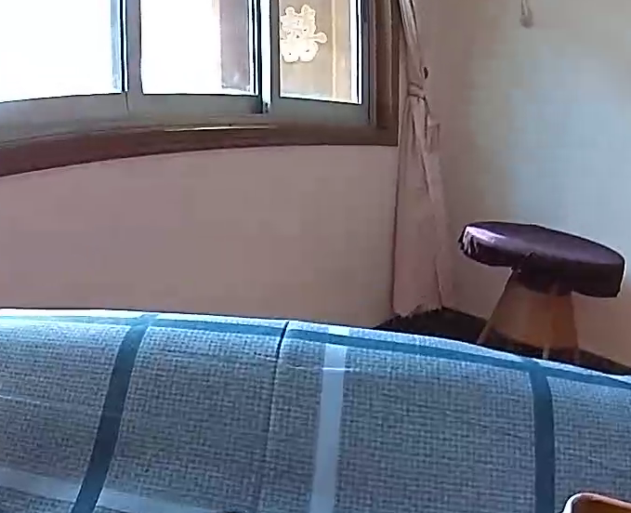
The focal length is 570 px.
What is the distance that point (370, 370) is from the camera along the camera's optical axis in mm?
269

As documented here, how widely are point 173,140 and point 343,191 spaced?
790 mm

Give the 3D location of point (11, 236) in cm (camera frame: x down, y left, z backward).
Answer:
(-6.6, 60.4, -104.4)

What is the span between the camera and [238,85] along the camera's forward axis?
1.69 metres

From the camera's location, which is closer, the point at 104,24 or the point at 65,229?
the point at 65,229

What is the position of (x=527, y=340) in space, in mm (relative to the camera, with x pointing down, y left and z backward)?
(252, -736, -1868)

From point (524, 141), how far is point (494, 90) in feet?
0.81

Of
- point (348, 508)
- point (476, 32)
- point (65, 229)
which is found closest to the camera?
point (348, 508)

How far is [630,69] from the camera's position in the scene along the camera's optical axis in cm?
199.1

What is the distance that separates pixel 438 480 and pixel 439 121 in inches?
93.50

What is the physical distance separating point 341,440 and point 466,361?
0.248ft

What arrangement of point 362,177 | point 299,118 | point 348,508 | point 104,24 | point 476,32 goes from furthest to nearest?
point 476,32, point 362,177, point 299,118, point 104,24, point 348,508

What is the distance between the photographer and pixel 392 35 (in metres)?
2.16

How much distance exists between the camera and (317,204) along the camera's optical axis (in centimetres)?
190.8

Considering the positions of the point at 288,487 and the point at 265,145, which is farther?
the point at 265,145

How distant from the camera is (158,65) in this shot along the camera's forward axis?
143.3 cm

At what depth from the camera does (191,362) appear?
0.27 m

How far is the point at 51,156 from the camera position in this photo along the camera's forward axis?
1.09 metres

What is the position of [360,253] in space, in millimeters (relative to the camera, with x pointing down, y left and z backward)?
(-15, -169, -2172)

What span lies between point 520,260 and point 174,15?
127.4 cm

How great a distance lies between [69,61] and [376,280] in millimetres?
1477

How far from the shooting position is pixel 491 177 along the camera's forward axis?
2.40 m

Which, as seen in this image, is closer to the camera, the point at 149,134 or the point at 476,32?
the point at 149,134
